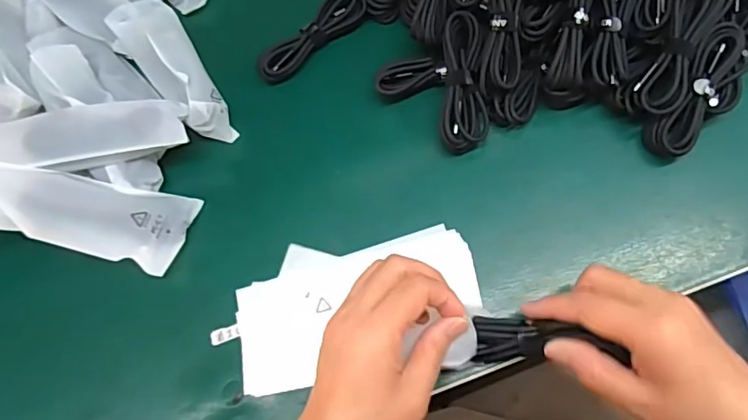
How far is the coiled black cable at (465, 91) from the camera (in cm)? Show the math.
Edges: (465, 10), (465, 153)
Actual span: about 11.4 cm
Span in the image = 153 - 10 = 143 px
Focal length: about 520 px
Depth = focal length * actual span / span in the image = 520 * 11.4 / 143 = 41.5 cm
